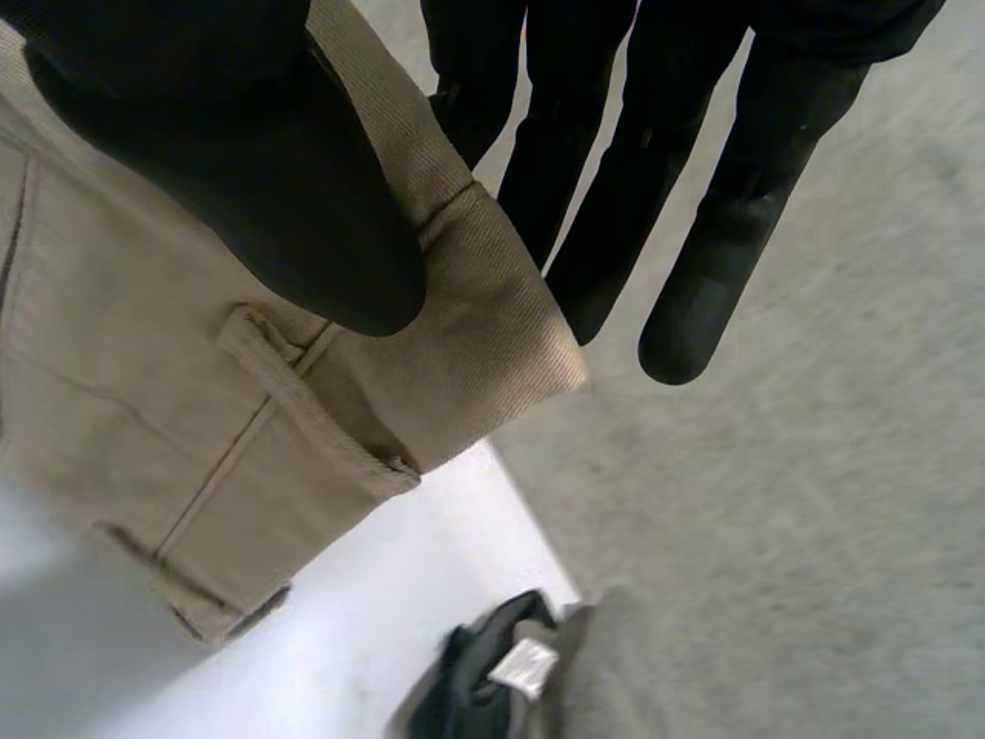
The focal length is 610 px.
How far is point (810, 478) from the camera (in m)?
0.656
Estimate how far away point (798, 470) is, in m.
0.659
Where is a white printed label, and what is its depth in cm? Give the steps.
Pixel: (525, 668)
Endpoints: (506, 655), (547, 677)
Apparent span = sqrt((547 - 506)^2 + (677 - 655)^2) = 47 px
Physical span: about 3.1 cm
Depth = focal length * physical span / apparent span = 610 * 3.1 / 47 = 40.2 cm
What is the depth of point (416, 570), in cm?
54.0
